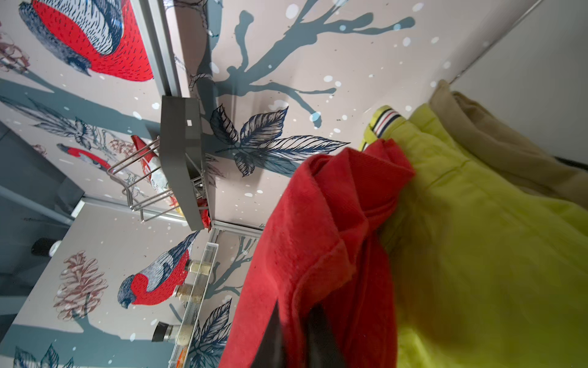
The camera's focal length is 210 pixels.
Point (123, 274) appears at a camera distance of 89 cm.
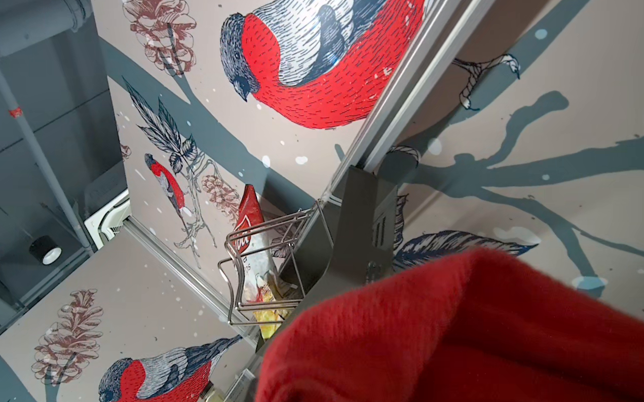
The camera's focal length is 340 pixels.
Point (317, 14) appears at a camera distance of 37 cm.
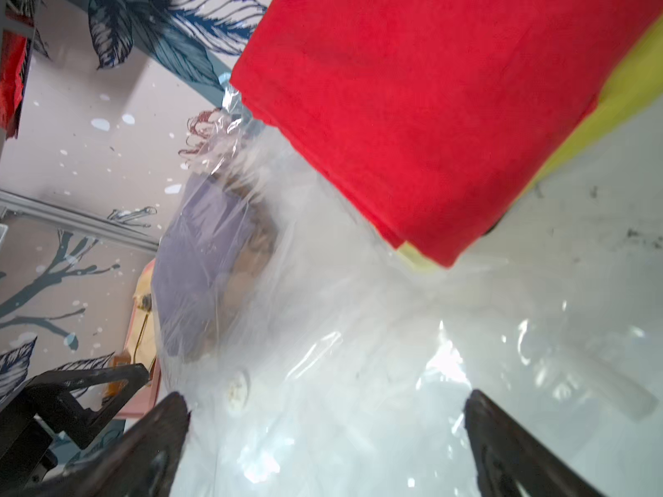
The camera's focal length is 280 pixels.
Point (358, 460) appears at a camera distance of 26 cm.
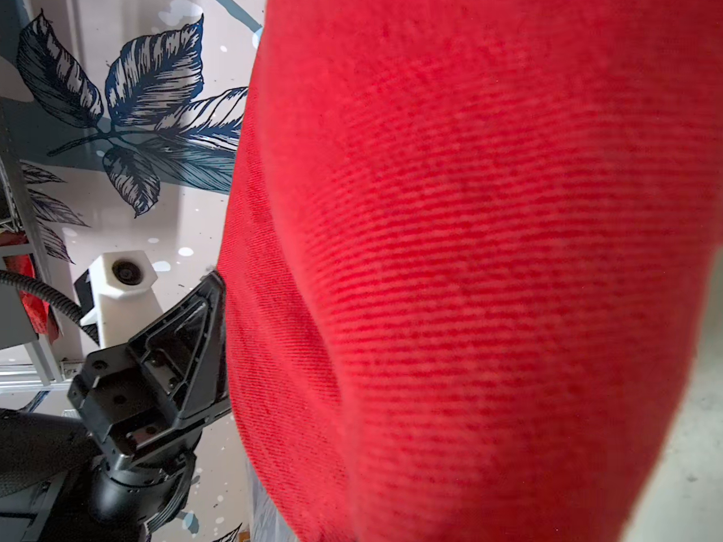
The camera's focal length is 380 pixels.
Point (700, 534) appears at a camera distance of 13 cm.
